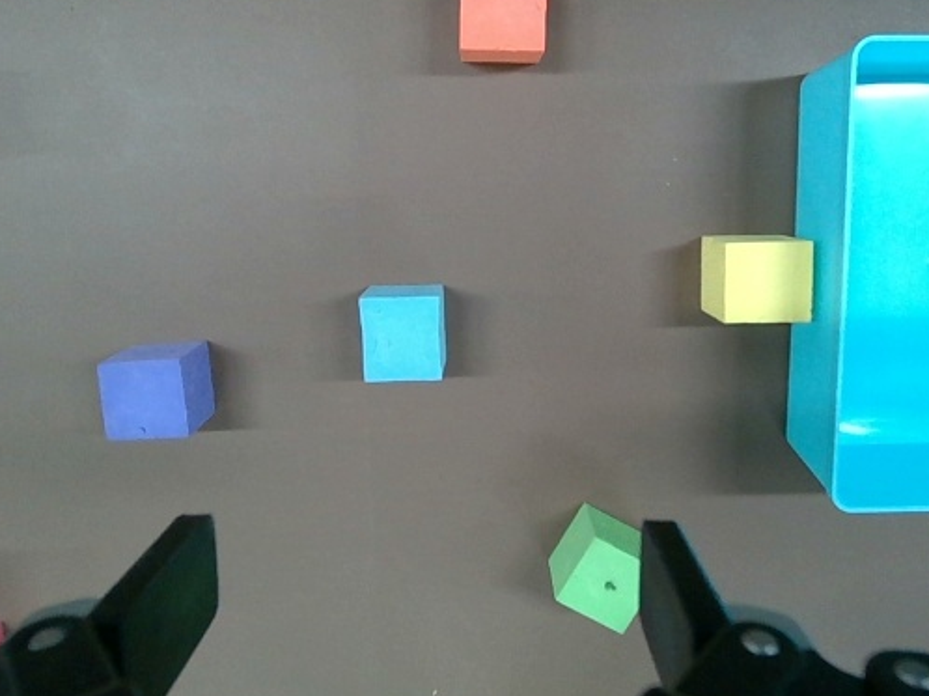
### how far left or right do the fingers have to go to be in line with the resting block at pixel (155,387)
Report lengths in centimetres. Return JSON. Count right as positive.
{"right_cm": -22.7}

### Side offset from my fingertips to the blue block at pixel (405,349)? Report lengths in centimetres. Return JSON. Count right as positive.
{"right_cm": -4.1}

